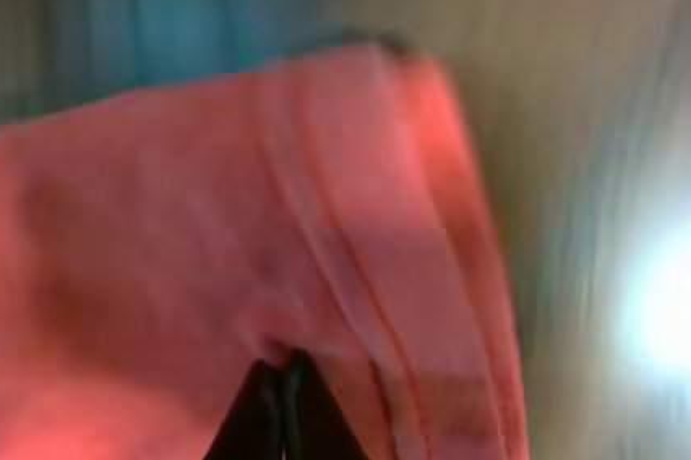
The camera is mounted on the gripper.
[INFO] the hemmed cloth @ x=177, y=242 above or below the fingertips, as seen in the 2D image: above
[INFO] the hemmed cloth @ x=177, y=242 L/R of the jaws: left
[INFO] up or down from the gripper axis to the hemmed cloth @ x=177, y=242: up
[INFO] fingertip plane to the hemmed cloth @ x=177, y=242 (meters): 0.011
